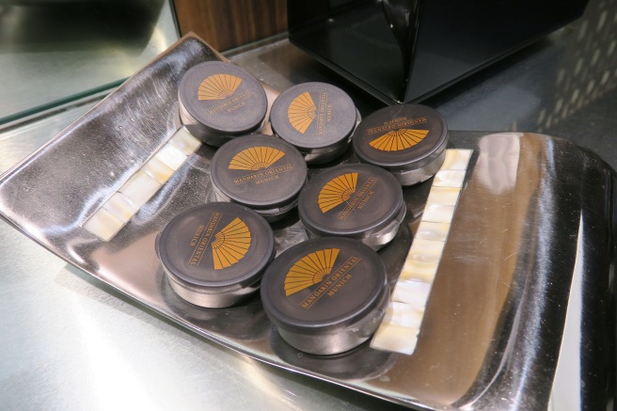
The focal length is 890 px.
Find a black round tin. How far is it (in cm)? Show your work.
Pixel: (325, 294)
Endpoints: (263, 307), (387, 281)
Span in pixels = sqrt((387 - 263)^2 + (307 - 281)^2) = 127 px
Real span: about 5.4 cm
Depth = focal length * real span / span in pixels = 890 * 5.4 / 127 = 37.8 cm
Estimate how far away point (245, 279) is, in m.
0.394
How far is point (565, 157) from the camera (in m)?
0.461
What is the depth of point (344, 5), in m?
0.533
